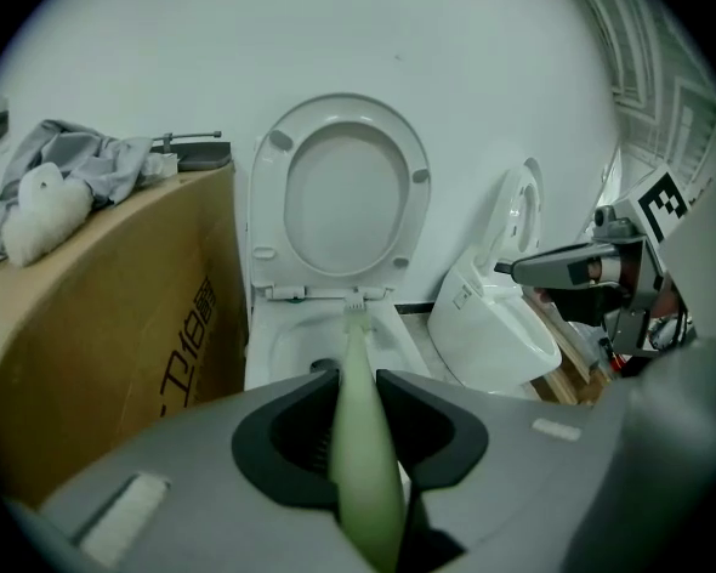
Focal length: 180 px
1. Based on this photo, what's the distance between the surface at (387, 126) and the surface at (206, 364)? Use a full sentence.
The distance separating the surface at (387, 126) and the surface at (206, 364) is roughly 55.7 cm.
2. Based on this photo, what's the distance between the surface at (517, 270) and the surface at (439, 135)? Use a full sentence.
The distance separating the surface at (517, 270) and the surface at (439, 135) is roughly 56.7 cm.
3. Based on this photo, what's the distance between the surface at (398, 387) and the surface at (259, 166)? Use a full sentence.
The distance separating the surface at (398, 387) and the surface at (259, 166) is roughly 33.4 cm.
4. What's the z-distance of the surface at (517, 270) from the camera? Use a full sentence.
The z-distance from the camera to the surface at (517, 270) is 15.6 cm.
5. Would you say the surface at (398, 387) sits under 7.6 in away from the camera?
Yes
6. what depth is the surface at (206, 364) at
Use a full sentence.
The range from the camera to the surface at (206, 364) is 28.3 cm.
